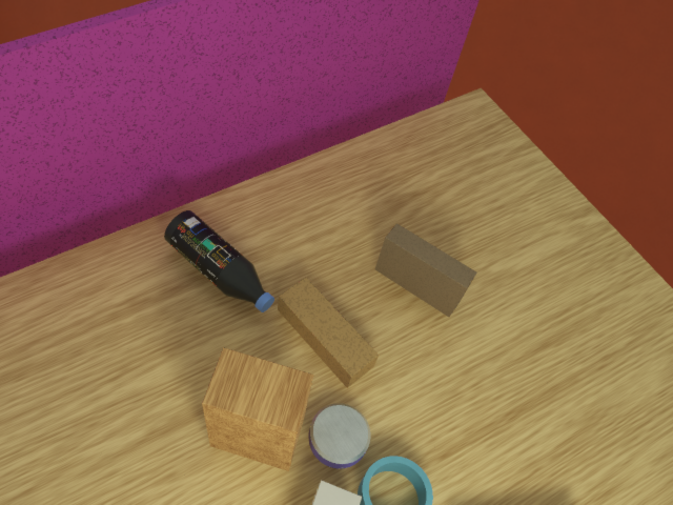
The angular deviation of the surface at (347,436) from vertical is 90 deg.
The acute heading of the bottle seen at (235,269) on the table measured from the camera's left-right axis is 41 deg.
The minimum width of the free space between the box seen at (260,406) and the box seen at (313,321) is 0.08m.
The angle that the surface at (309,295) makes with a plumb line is 90 deg.
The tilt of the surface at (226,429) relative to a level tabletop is 90 deg.
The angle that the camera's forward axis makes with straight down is 33 deg.
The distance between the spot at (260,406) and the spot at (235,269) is 0.29m.
